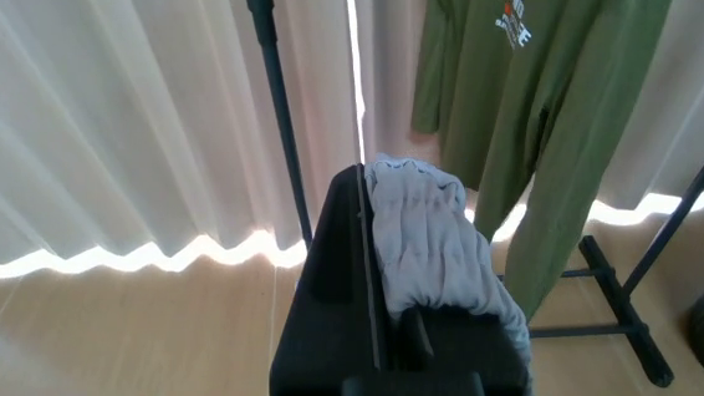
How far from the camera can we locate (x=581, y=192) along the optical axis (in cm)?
46.8

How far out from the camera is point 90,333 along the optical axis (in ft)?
3.44

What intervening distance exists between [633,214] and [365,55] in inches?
36.13

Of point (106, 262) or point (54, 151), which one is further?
point (106, 262)

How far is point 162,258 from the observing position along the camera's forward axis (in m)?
1.20

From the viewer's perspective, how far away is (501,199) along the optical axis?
0.61 metres

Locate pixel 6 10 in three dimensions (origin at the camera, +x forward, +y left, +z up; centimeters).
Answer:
(68.7, 61.0, 33.1)

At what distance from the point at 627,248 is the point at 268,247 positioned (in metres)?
1.00

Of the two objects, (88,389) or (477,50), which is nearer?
(477,50)

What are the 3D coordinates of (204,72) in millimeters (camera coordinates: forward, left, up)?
(814, 303, 257)

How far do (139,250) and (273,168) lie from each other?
20.87 inches

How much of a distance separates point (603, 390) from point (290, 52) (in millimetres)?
965

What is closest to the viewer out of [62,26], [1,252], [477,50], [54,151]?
[477,50]

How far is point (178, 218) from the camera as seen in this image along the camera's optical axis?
3.667 feet

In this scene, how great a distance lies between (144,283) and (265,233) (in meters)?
0.38

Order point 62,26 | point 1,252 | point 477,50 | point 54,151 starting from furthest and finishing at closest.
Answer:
point 1,252 → point 54,151 → point 62,26 → point 477,50

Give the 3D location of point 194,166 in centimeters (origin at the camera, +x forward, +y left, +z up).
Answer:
(97.2, 38.6, 7.9)

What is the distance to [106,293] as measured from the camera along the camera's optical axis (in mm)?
1132

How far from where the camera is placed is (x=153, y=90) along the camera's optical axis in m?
0.83

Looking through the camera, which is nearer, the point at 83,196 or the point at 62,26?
the point at 62,26

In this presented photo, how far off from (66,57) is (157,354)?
0.71 m

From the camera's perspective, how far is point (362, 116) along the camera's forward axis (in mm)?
885

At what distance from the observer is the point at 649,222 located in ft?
3.76
